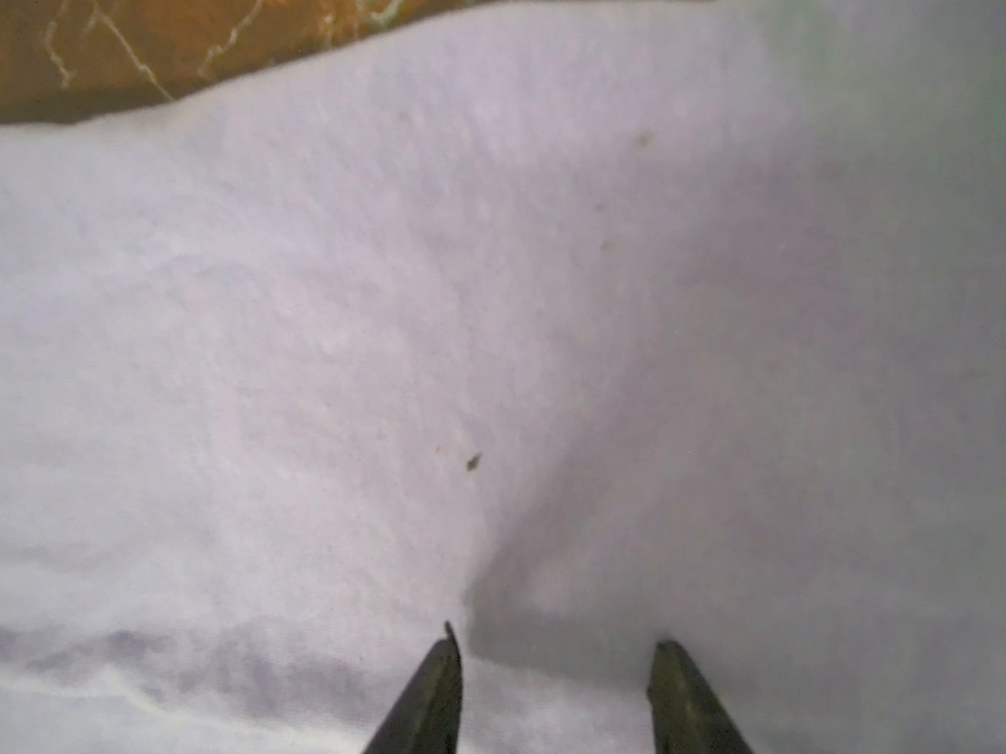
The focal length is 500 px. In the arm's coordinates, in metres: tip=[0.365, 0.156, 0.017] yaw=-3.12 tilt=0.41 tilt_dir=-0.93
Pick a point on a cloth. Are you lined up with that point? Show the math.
Cloth: at (804, 270)
Spot straight below the gripper: (553, 637)
Offset right in the picture ≈ 0.043 m
Offset up in the picture ≈ 0.069 m
Picture right, in the arm's axes = (cos(yaw), sin(yaw)) = (cos(-3.12), sin(-3.12)) = (-1.000, -0.022)
Picture up, in the arm's axes = (-sin(yaw), cos(yaw)) = (0.022, -1.000)
Move = offset right × picture right + offset up × picture up = 0.043 × (-1.000, -0.022) + 0.069 × (0.022, -1.000) = (-0.041, -0.070) m
Target = tip + move = (0.365, 0.156) + (-0.041, -0.070) = (0.324, 0.086) m
Length of the move = √((-0.041)² + (-0.070)²) = 0.081 m
Lined up (within 0.02 m)? 0.081 ≥ 0.02, so no
